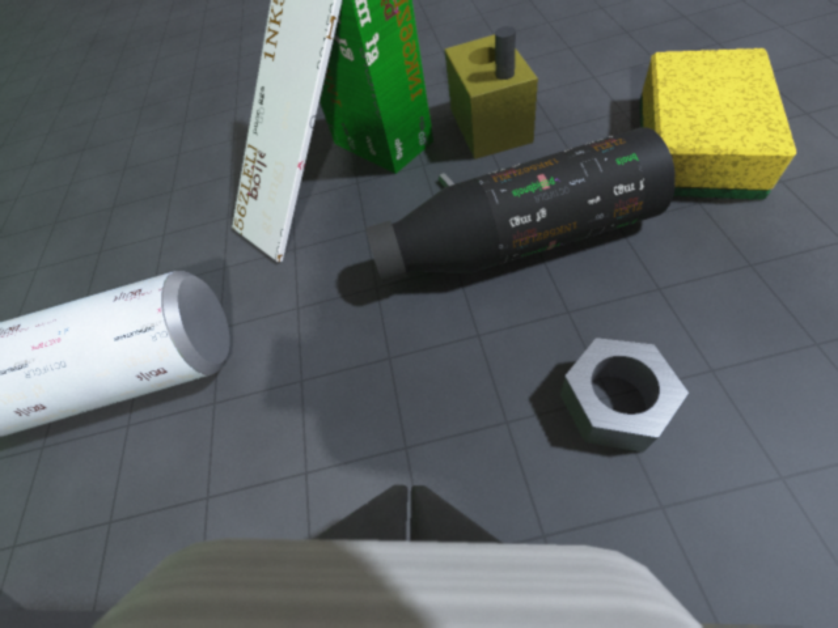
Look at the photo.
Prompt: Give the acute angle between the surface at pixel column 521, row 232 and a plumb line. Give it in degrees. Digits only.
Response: 23

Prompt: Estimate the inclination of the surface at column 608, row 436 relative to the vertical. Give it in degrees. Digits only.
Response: 0

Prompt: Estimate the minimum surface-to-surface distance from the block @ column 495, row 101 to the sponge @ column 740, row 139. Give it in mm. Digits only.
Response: 64

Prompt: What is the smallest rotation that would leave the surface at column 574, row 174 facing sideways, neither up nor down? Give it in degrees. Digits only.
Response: 71

